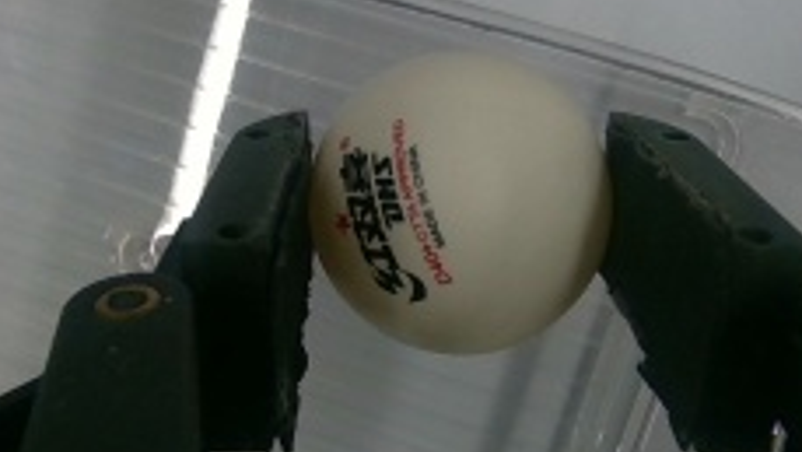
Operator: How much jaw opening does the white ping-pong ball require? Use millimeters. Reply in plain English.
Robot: Around 34 mm across.
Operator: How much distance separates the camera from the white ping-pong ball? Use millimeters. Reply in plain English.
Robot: 78 mm, roughly.
